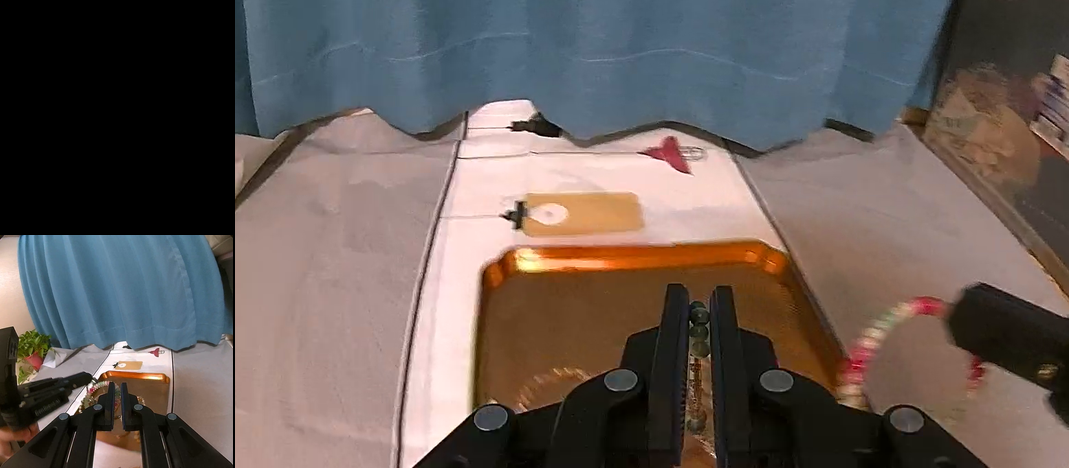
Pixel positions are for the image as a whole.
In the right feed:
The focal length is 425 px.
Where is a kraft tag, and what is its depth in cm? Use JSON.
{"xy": [583, 214], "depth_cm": 38.5}
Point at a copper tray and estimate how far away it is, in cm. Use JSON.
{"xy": [636, 257], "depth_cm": 34.5}
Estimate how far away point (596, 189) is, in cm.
41.7
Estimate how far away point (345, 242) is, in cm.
28.7
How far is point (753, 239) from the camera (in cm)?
37.1
